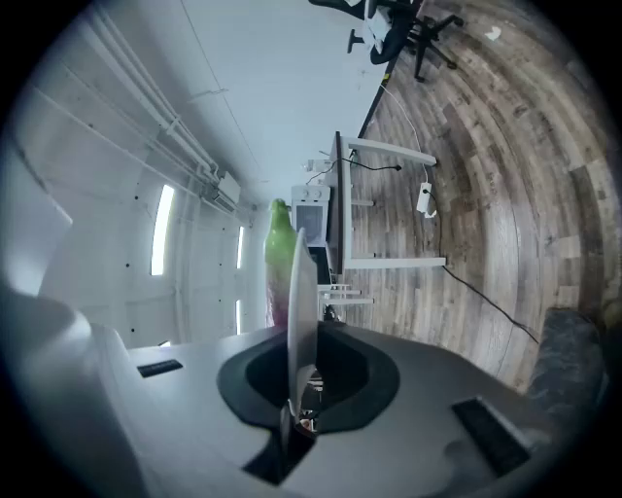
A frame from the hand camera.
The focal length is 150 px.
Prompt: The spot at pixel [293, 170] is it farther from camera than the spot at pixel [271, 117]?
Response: Yes

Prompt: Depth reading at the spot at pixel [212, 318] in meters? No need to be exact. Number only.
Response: 3.3

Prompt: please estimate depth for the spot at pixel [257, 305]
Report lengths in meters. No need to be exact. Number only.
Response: 4.9

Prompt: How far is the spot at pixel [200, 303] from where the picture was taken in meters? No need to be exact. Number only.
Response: 3.0

